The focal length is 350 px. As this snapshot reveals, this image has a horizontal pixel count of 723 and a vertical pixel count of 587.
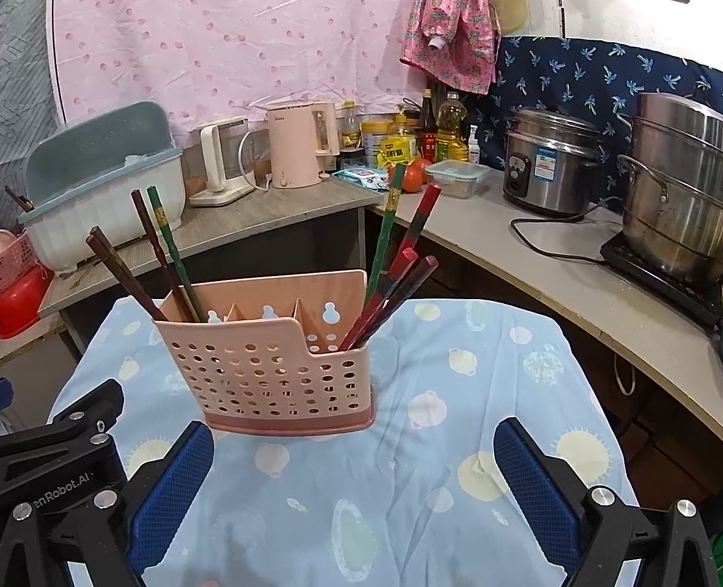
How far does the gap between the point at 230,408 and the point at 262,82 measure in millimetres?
940

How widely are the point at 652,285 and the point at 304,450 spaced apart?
638mm

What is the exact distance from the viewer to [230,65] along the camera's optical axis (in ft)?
2.57

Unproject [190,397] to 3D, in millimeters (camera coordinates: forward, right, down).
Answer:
(372, -207, 123)

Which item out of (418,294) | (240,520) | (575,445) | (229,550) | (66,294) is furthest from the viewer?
(418,294)

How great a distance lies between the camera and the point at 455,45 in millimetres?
950

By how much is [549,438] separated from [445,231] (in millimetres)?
481

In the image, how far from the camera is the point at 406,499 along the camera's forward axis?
261 mm

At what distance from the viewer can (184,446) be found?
79 mm

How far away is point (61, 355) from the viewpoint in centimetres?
56.7

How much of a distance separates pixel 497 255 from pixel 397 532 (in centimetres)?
49.9

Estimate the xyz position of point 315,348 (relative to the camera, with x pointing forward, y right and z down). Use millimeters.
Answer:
(351, -47, 56)

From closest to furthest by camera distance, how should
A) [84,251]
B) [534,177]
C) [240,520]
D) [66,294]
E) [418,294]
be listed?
1. [240,520]
2. [66,294]
3. [84,251]
4. [534,177]
5. [418,294]

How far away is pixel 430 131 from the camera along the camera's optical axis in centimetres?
105.7

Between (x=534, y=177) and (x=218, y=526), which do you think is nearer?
(x=218, y=526)

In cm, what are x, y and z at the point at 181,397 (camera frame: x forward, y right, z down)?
(37.1, -22.1, 12.3)

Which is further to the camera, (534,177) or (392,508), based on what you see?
(534,177)

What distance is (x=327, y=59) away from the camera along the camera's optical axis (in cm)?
93.7

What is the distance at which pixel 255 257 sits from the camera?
44.45 inches

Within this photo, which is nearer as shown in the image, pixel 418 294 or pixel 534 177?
pixel 534 177

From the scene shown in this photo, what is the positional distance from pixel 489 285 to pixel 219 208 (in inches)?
26.53

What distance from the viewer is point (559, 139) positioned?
66.2 cm

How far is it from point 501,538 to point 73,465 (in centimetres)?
29.2
